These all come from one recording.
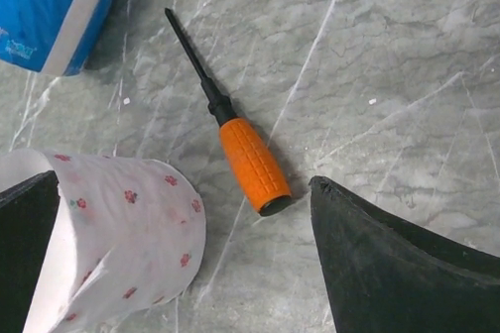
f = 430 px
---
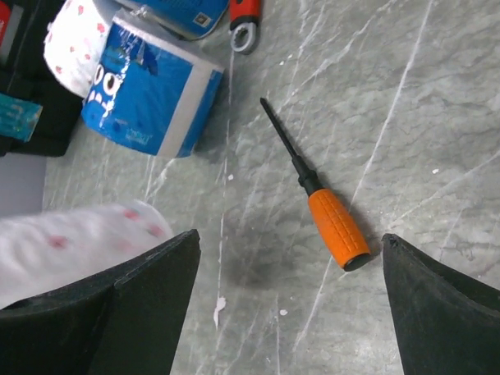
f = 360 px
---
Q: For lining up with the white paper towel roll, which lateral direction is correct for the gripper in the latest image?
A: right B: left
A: B
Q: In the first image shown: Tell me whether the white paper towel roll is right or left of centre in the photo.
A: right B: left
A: B
